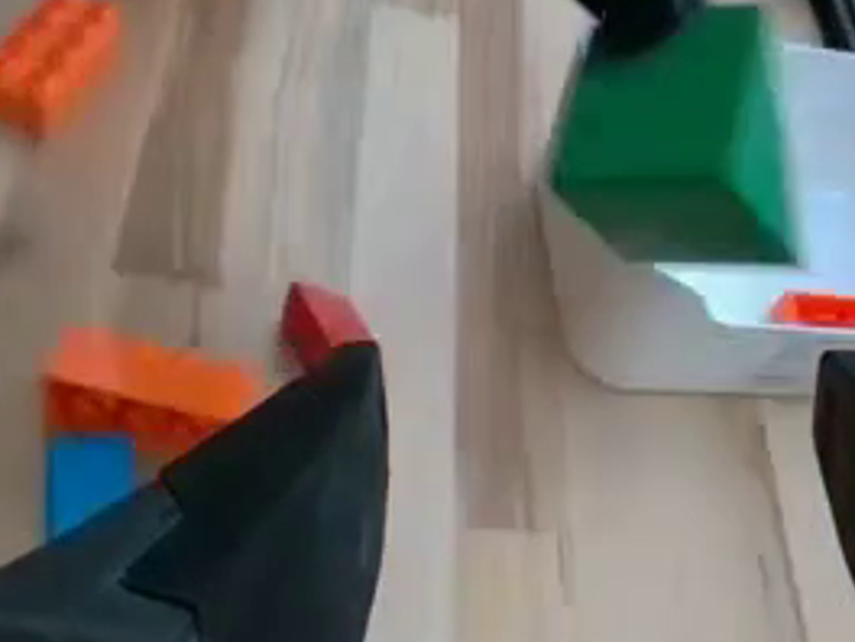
### Is the green block near 668,173 skinnier than 1.6 cm?
a) Yes b) No
b) No

### Assuming the camera doesn't move, which way should the green block near 668,173 be pushed sideways so it sits in the horizontal centre of the image?
a) right b) left
b) left

